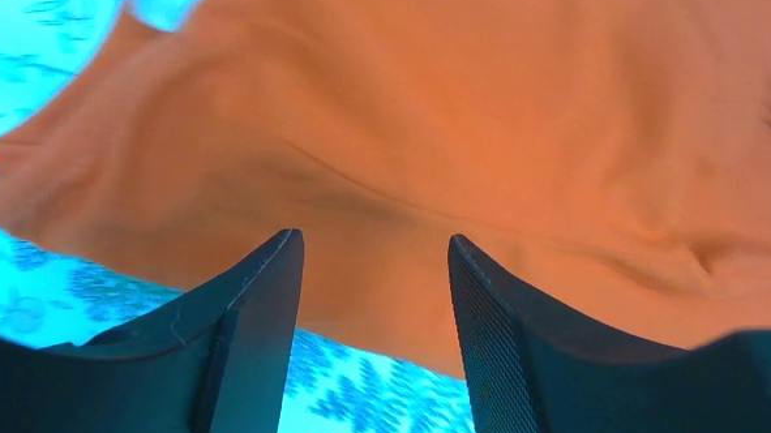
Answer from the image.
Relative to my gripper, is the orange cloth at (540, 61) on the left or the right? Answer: Hmm, right.
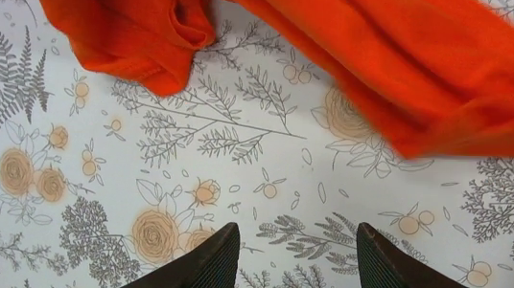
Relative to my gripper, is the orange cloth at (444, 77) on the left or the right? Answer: Hmm, right.
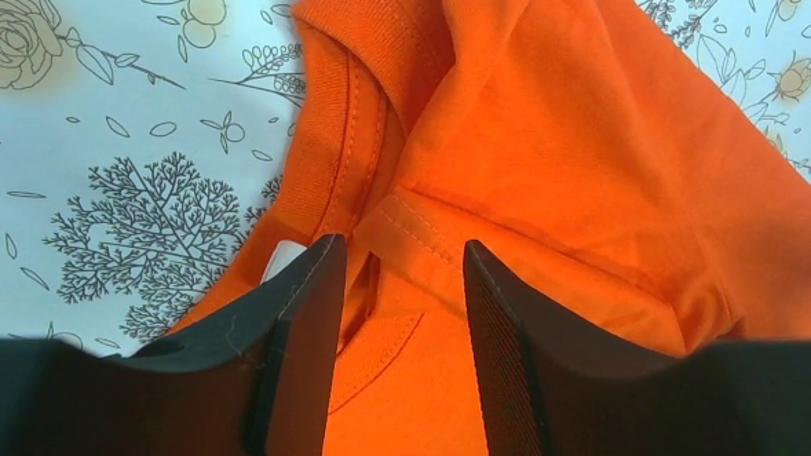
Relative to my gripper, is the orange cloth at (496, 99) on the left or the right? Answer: Hmm, right.
